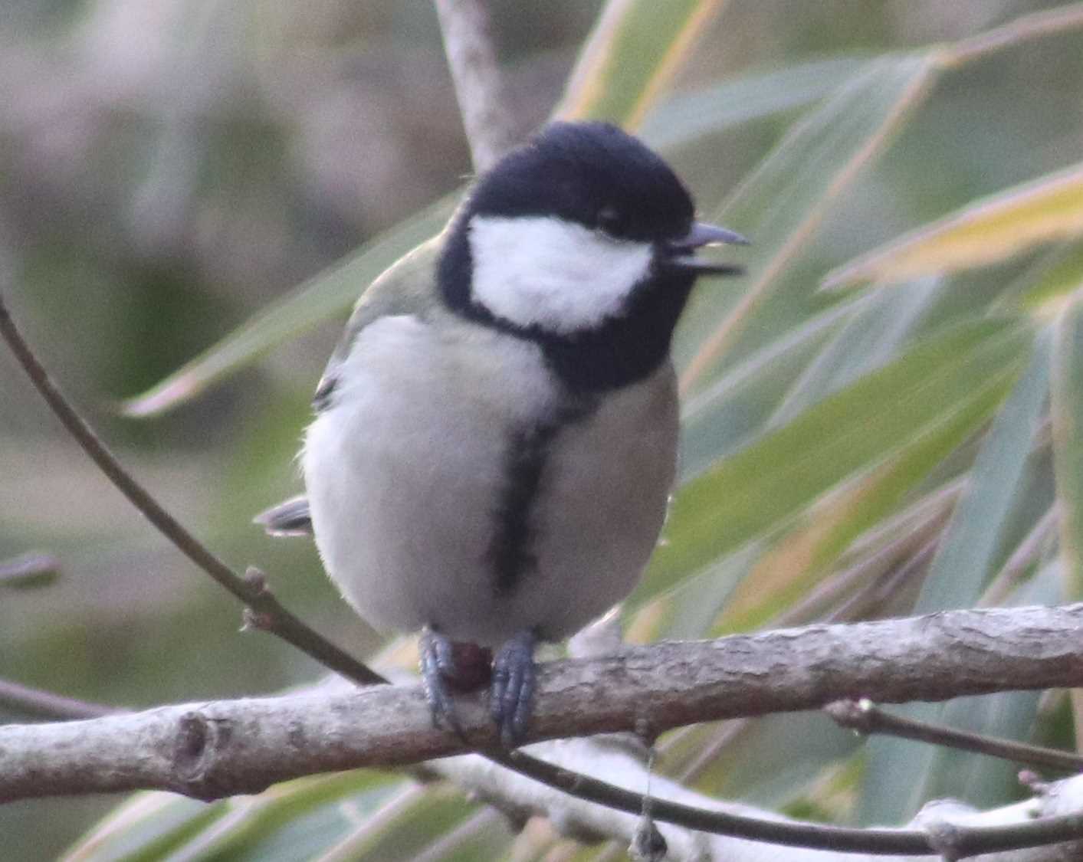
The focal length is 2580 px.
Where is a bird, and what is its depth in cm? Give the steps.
Position in the image: (507, 411)
Edge pixels: (433, 719), (615, 126)
Apparent span = √((615 − 433)² + (719 − 126)²) = 620 px
Physical span ≈ 8.8 cm
Depth = focal length × physical span ÷ apparent span = 2580 × 8.8 ÷ 620 = 36.6 cm
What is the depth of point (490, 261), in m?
0.374
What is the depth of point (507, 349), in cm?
36.2
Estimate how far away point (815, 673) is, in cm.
30.3
